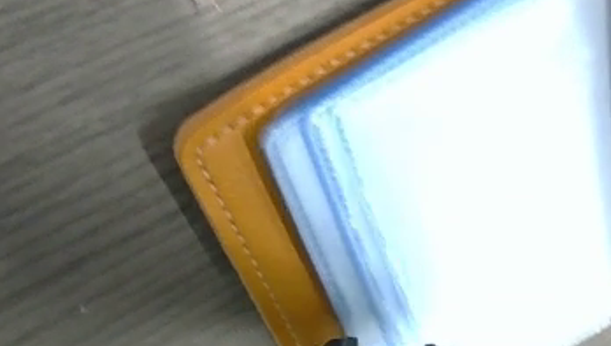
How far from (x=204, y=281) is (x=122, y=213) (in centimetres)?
2.1

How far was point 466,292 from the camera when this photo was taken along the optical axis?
0.153 metres

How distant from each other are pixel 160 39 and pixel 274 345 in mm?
65

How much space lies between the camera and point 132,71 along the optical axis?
0.116 metres

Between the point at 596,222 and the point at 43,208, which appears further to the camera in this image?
the point at 596,222

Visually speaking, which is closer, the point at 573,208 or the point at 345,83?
the point at 345,83

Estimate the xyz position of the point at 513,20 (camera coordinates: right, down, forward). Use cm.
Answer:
(3.6, -2.6, 13.1)

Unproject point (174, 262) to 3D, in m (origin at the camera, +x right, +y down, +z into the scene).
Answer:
(-0.022, 0.015, 0.132)

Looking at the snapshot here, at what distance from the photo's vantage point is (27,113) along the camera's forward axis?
11.2 cm

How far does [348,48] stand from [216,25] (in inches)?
0.82

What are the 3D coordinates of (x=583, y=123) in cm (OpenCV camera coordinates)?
(5.6, -1.0, 14.9)

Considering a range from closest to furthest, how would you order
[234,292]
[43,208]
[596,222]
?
[43,208], [234,292], [596,222]

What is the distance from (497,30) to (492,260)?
1.89 inches

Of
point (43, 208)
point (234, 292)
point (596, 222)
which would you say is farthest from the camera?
point (596, 222)

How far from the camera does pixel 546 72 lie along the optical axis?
13.9 centimetres

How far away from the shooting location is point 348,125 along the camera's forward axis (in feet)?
0.406

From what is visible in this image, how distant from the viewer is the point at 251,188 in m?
0.126

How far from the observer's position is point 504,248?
15.2cm

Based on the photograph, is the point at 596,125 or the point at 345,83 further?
the point at 596,125

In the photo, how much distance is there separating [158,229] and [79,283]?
1.5 centimetres

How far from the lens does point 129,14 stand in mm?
113

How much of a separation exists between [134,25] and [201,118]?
16mm

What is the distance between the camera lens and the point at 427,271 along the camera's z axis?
5.73 inches
